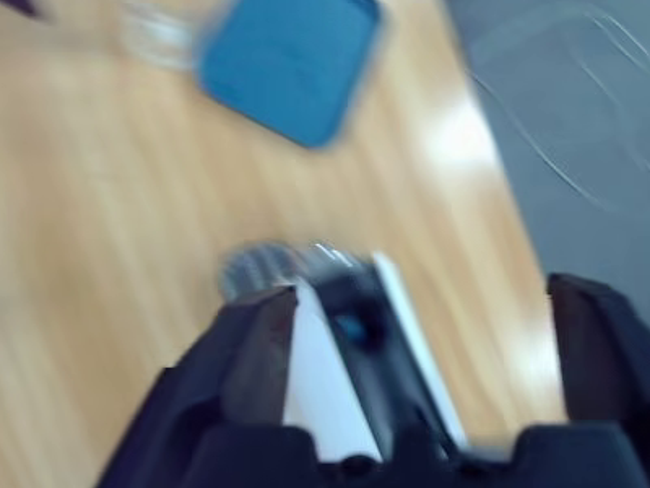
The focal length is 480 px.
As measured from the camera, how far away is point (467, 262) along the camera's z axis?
604 millimetres

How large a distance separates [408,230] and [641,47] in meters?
2.198

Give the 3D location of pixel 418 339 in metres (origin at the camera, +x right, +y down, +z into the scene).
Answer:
(0.062, 0.064, 0.318)

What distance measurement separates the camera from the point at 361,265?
1.052 ft

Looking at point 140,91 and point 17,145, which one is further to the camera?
point 140,91

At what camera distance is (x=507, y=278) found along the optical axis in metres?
0.616

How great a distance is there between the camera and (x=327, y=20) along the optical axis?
63.6cm

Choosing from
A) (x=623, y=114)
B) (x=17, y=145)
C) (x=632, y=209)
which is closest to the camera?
(x=17, y=145)

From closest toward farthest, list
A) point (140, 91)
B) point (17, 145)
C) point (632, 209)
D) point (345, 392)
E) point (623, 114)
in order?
point (345, 392), point (17, 145), point (140, 91), point (632, 209), point (623, 114)

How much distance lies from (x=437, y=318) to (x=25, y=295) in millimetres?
405

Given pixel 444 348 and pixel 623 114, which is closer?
pixel 444 348

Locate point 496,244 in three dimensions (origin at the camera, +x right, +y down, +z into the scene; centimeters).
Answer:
(22.8, -0.1, 62.7)

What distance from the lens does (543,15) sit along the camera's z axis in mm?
1943

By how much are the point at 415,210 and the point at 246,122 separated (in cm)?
21.4

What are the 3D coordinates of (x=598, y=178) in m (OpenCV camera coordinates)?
(1.064, -0.269, 1.792)

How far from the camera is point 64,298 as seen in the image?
46.6 cm

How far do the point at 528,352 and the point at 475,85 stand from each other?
4.410 ft

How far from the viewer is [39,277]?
46.6 centimetres

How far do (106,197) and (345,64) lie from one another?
31.3cm

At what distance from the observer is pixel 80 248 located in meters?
0.482

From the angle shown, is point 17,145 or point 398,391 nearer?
point 398,391

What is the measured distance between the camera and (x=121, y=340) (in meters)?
0.467

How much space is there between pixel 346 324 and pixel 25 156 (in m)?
0.354
